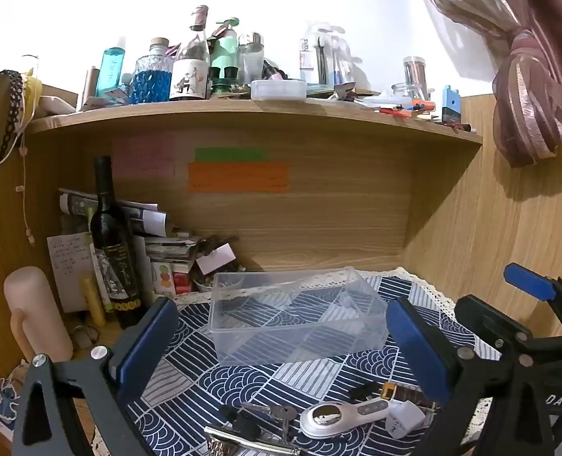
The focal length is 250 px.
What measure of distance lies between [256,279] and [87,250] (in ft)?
1.030

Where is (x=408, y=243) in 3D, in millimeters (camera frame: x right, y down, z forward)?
(325, 41, 583)

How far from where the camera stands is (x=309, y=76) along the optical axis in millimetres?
420

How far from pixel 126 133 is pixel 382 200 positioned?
1.921ft

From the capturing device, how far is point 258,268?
0.558m

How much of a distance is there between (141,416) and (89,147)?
0.516m

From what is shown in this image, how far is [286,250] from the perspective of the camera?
557mm

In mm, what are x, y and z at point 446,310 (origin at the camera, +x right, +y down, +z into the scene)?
(338, 170, 411)

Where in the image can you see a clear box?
[296,315]

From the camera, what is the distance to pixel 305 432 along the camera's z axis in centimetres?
19.2

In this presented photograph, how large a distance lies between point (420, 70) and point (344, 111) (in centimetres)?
33.6

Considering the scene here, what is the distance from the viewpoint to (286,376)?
294 millimetres

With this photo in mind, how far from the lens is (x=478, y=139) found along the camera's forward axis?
0.323m

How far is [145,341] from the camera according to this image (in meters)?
0.073

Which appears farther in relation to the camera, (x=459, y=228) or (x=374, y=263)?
(x=374, y=263)

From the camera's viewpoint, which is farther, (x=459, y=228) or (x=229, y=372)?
(x=459, y=228)

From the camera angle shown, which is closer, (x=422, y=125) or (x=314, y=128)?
(x=422, y=125)

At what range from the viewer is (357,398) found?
251 millimetres
